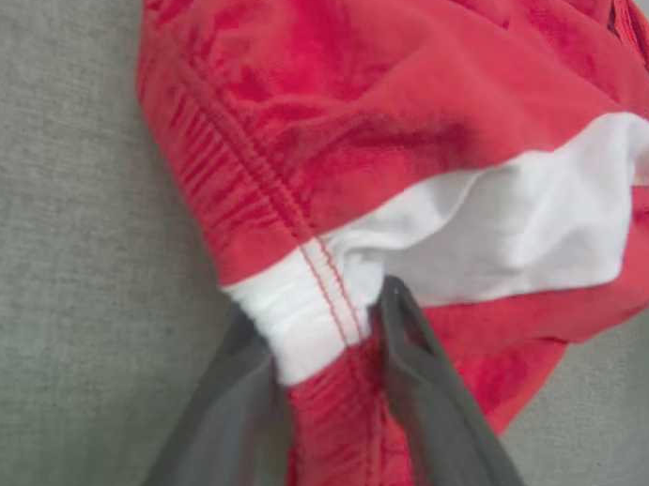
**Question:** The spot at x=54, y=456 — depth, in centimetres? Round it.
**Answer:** 9

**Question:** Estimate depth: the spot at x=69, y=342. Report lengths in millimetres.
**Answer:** 99

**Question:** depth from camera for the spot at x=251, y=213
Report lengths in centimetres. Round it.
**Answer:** 9

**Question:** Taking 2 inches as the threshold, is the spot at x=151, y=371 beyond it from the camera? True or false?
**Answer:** True.

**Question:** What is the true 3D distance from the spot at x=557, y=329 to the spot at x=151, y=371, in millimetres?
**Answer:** 114

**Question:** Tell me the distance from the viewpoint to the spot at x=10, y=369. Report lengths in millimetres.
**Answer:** 92

